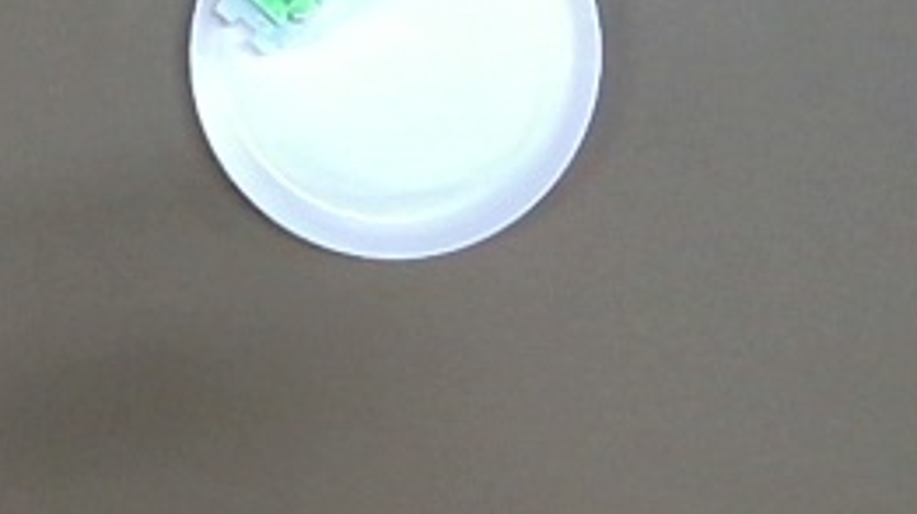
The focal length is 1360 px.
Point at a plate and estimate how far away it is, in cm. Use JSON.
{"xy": [414, 120], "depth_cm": 62.1}
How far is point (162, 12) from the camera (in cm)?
62.3
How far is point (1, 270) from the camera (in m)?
0.64
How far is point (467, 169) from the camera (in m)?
0.62
